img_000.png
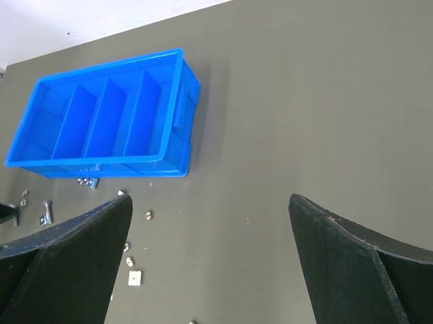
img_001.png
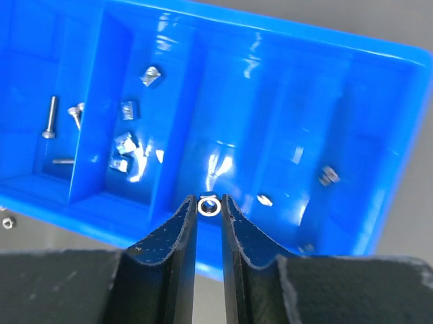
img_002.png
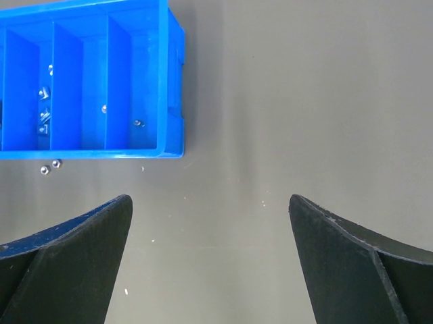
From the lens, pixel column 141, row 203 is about 15.4 in away.
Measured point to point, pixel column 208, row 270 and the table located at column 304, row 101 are 10.4 in apart.
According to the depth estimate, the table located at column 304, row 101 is 13.7 in from the camera.
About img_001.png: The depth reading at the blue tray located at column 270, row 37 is 7.6 in.
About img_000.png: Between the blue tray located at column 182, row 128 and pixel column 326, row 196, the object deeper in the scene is the blue tray located at column 182, row 128.
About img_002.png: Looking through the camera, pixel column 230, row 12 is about 14.7 in away.
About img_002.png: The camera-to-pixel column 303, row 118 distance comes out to 13.7 in.
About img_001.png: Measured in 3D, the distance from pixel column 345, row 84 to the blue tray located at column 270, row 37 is 4.0 in.
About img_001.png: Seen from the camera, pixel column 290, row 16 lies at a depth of 10.2 in.
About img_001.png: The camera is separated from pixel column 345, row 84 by 9.8 in.
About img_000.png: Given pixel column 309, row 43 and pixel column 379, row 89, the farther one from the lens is pixel column 309, row 43.
